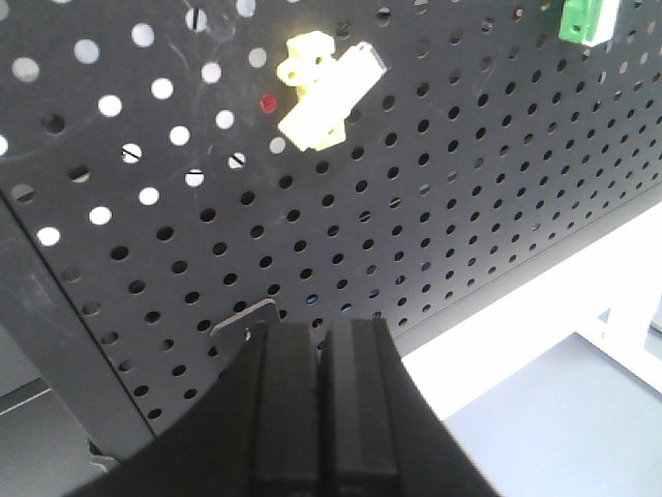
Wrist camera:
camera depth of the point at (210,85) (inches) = 6.4
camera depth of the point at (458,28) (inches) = 7.8
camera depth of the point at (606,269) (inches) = 13.1
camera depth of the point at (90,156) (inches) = 6.1
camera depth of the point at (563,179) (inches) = 11.0
